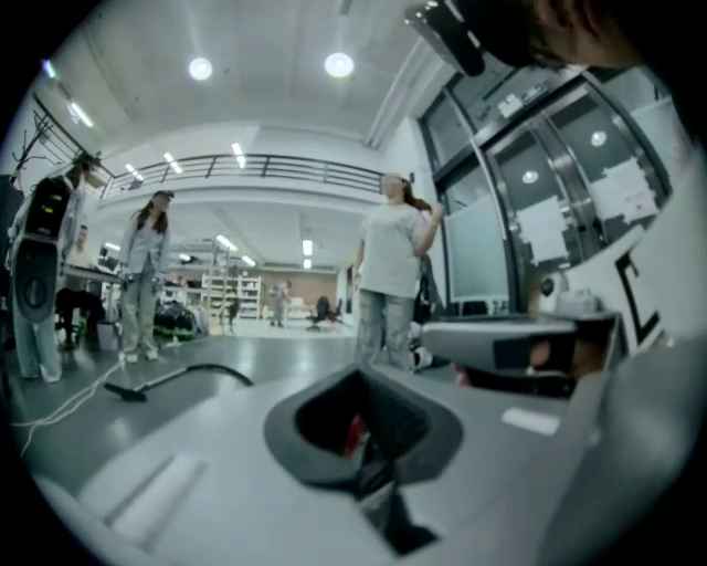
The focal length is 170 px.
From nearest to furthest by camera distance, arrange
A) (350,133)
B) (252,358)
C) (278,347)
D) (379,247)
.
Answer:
(379,247) → (252,358) → (278,347) → (350,133)

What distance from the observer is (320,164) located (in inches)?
111.18

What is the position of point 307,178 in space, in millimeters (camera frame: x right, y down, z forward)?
(-855, -1881, 2650)

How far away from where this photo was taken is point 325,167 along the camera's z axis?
2.807m

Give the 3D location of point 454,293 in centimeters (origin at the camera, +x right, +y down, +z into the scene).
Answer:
(123.2, 13.4, 188.0)

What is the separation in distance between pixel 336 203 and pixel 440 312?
7.577 ft

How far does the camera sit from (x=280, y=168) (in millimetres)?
2593

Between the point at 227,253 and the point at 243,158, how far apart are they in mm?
1924

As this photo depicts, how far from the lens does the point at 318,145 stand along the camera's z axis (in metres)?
2.945

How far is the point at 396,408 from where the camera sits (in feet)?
0.212

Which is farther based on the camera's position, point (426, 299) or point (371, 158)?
point (371, 158)

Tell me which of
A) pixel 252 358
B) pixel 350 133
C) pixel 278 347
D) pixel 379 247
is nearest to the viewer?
pixel 379 247

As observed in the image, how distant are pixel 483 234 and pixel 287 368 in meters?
2.433

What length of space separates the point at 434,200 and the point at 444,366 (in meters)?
2.045

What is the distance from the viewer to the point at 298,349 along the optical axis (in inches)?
81.50

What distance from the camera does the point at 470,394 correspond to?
0.178 ft

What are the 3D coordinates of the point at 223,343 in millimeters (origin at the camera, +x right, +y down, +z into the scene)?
(-1815, 838, 1871)

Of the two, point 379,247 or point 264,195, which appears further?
point 264,195

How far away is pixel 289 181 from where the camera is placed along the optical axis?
241.4cm

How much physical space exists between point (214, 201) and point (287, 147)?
1.826 metres

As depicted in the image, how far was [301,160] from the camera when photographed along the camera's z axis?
2.720 m

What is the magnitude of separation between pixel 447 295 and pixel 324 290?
13.268 feet
